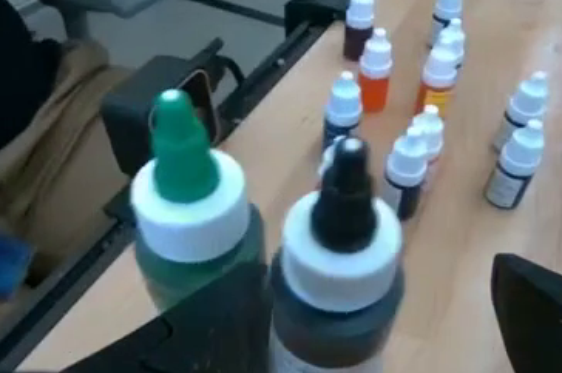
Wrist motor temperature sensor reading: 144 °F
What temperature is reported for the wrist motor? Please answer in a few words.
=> 144 °F
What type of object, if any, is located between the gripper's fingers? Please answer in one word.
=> Bottle
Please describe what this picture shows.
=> The picture shows two larger bottles with pointed nozzles, one green and one black, standing on a wooden surface in front of a number of small dropper bottles with white caps.
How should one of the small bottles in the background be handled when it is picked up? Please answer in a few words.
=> Grip gently and keep upright.
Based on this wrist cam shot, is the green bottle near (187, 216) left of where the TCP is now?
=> yep
